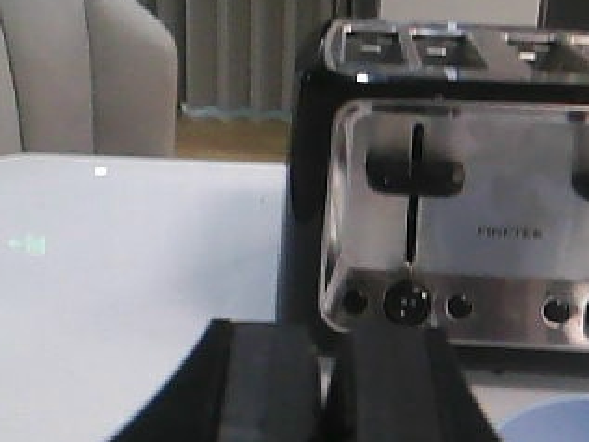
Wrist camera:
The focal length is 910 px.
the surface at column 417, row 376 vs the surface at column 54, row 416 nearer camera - The surface at column 417, row 376.
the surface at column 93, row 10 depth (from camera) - 1620 mm.
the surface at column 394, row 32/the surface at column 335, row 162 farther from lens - The surface at column 394, row 32.
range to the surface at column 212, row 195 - 840 mm.
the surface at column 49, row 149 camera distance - 1657 mm.
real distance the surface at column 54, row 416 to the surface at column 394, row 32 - 354 mm.
